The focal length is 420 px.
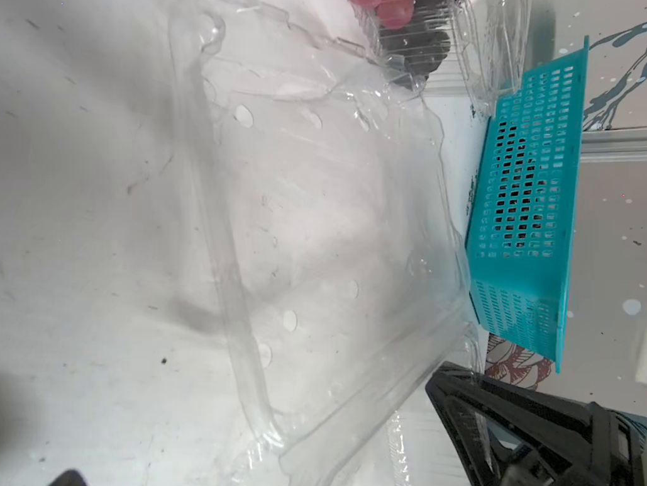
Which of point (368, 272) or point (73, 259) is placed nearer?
point (73, 259)

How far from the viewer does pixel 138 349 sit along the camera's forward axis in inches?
4.90

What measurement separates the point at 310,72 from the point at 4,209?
0.468ft

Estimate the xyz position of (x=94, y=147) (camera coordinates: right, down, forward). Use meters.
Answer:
(-0.061, -0.024, 0.108)

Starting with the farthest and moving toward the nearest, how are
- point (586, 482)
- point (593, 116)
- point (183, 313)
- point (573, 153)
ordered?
point (593, 116)
point (573, 153)
point (586, 482)
point (183, 313)

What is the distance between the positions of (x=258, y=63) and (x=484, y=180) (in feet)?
1.458

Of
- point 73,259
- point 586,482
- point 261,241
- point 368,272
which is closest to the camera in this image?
point 73,259

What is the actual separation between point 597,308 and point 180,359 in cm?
76.7

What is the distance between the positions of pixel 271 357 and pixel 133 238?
88mm

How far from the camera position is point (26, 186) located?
9.4cm

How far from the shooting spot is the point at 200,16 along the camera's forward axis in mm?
136

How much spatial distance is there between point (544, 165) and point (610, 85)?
0.312m

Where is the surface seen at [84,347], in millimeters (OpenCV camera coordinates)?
(-65, 26, 109)

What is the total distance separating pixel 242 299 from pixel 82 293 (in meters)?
0.067

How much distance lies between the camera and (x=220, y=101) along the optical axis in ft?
0.484

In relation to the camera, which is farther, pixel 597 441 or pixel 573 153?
pixel 573 153

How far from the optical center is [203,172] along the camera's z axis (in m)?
0.142

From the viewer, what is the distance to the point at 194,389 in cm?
14.6

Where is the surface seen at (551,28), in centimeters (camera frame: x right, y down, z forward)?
(31.6, -28.2, 62.6)

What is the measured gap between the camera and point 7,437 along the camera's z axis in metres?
0.094

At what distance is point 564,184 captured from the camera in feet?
1.571

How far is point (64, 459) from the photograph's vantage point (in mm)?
107

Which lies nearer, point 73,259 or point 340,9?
point 73,259
